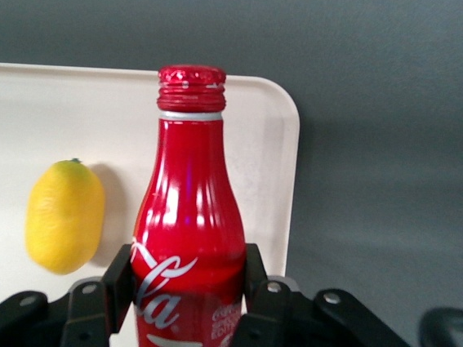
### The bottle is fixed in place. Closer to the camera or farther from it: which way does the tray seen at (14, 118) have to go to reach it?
closer

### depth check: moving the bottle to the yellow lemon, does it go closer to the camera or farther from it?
farther

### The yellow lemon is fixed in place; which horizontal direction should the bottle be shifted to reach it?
left

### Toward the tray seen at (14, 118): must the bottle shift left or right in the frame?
left

